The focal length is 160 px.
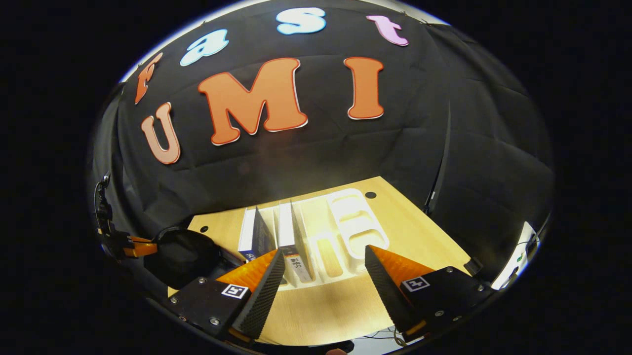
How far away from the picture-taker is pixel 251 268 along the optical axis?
103mm

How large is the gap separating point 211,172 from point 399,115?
87.3cm

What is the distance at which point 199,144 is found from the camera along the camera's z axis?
48.8 centimetres

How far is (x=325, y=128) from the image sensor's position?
57.0 cm

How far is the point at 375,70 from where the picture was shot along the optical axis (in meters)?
0.422

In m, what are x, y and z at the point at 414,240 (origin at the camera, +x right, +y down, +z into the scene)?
(0.333, 0.229, 0.437)

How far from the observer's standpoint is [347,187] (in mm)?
783

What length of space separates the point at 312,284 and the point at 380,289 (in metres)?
0.366

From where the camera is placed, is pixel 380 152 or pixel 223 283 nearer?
pixel 223 283

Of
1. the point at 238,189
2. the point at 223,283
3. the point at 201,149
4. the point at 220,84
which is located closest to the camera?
the point at 223,283

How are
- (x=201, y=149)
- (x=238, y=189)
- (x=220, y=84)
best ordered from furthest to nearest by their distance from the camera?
1. (x=238, y=189)
2. (x=201, y=149)
3. (x=220, y=84)

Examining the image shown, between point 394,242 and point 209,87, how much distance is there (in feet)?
2.901

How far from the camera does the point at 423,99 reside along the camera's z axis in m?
0.525

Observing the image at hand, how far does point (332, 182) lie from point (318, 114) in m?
0.377

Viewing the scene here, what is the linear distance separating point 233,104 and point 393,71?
0.628 meters

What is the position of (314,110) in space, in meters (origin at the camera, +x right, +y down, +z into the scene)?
(-0.008, -0.288, 0.511)

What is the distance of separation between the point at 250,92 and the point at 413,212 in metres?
0.793

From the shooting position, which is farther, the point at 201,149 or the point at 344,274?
the point at 201,149

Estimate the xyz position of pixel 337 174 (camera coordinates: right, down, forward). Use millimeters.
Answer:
(96, -39, 739)

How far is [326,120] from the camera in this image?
546mm

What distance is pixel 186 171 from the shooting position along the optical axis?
0.529 meters

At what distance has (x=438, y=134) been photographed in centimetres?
64.6

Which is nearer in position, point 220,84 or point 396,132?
point 220,84
